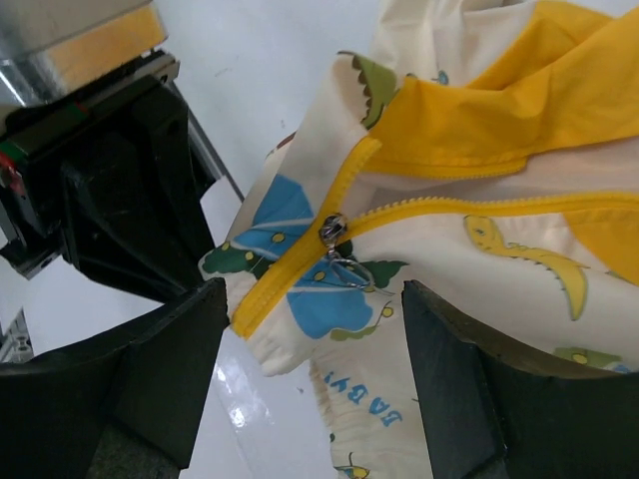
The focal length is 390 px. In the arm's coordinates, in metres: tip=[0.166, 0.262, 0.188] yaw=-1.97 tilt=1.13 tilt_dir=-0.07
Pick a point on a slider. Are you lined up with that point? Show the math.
Slider: pixel (332, 230)
Spot straight below the gripper: (362, 289)
Gap right in the picture ~ -0.003 m
Gap up in the picture ~ 0.025 m
Picture right, in the arm's axes = (cos(yaw), sin(yaw)) = (cos(-1.97), sin(-1.97)) = (-0.389, -0.921)
Picture up, in the arm's axes = (-sin(yaw), cos(yaw)) = (0.921, -0.389)
Move = gap right * picture right + gap up * picture up = -0.003 * (-0.389, -0.921) + 0.025 * (0.921, -0.389) = (0.024, -0.007) m
Goal = tip + move = (0.166, 0.262) + (0.024, -0.007) = (0.190, 0.255) m
Distance to move = sqrt(0.024**2 + (-0.007)**2) = 0.025 m
Lined up (within 0.02 m)? 0.025 >= 0.02, so no
